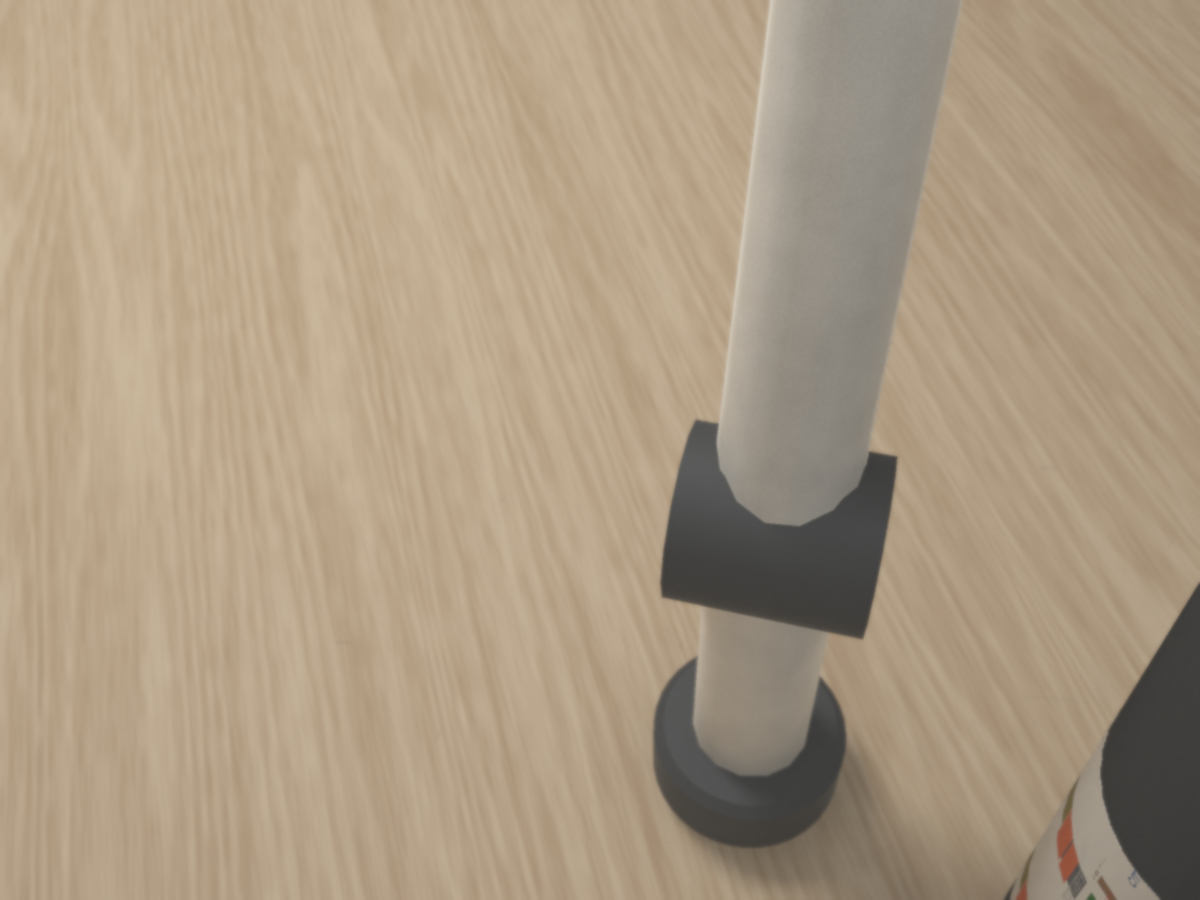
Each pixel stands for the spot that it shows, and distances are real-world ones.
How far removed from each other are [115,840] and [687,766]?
234 millimetres

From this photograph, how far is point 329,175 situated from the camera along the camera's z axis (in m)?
0.783

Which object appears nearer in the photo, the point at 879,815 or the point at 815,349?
the point at 815,349

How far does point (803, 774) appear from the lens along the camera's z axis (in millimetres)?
490

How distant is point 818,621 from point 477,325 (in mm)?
361

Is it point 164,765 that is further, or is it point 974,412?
point 974,412

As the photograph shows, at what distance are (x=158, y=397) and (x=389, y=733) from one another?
24.1 cm

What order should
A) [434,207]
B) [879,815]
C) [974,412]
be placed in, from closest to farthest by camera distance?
[879,815]
[974,412]
[434,207]

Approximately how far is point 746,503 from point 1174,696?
0.409 feet

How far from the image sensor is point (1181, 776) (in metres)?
0.309

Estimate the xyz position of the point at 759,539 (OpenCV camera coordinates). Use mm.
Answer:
(47, 26, 374)

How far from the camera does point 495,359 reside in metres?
0.681

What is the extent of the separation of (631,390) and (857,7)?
38.8cm

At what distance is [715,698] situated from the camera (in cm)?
45.8

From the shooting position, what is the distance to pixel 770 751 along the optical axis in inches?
18.66

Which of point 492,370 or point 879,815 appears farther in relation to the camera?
point 492,370

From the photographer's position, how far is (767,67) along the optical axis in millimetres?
311

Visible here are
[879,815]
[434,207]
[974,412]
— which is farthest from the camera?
[434,207]

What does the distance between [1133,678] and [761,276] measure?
0.322 meters

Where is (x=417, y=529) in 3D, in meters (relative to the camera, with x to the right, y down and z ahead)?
(-0.088, 0.038, 0.611)

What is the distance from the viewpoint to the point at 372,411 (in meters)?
0.660

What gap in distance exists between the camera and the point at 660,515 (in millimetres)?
613

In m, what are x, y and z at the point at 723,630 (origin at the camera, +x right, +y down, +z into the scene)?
(0.041, 0.060, 0.421)
